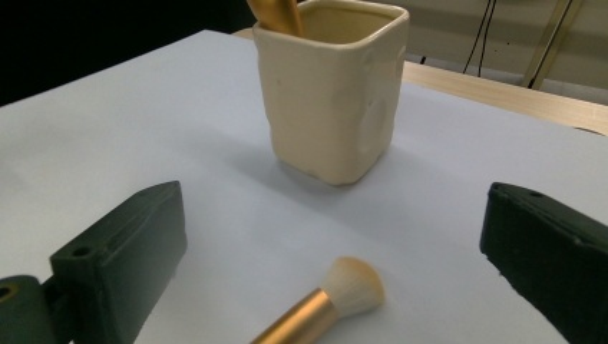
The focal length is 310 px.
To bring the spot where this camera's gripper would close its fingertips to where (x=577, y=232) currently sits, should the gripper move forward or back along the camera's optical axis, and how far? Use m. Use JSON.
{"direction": "back", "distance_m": 0.049}

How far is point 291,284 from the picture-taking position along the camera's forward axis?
185 millimetres

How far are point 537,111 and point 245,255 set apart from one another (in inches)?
13.28

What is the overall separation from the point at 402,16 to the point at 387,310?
0.175 metres

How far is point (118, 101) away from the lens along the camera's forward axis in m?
0.369

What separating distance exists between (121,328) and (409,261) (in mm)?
166

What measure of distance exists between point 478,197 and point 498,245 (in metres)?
0.159

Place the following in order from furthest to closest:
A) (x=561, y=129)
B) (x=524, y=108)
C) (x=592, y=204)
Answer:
(x=524, y=108) > (x=561, y=129) > (x=592, y=204)

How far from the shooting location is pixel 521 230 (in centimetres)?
7.5

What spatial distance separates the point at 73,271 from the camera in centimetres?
5.5

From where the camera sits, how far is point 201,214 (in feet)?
0.755

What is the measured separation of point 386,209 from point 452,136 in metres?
0.109

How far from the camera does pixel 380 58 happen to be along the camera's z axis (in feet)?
0.597

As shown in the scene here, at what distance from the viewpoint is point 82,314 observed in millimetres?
57

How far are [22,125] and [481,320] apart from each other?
460 millimetres

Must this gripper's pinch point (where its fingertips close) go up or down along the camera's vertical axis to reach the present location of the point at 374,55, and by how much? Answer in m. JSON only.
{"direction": "up", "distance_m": 0.075}

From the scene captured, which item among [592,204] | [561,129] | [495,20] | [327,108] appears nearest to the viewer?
[327,108]

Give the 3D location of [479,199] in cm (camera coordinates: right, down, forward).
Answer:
(12.7, 2.0, 22.2)

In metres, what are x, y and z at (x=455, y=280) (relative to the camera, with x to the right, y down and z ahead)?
(0.088, 0.063, 0.179)

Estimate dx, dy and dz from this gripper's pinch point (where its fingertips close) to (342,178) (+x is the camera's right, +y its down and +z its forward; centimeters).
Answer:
(1.9, -0.4, 11.4)

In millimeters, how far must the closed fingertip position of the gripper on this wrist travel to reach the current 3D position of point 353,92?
89

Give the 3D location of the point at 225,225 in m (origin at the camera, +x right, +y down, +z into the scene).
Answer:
(-0.055, 0.038, 0.221)

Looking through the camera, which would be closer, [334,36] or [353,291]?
[353,291]

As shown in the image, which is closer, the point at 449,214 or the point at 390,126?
the point at 449,214

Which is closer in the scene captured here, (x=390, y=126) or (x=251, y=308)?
(x=251, y=308)

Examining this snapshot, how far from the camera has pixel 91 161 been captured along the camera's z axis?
28.7cm

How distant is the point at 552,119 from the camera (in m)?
0.317
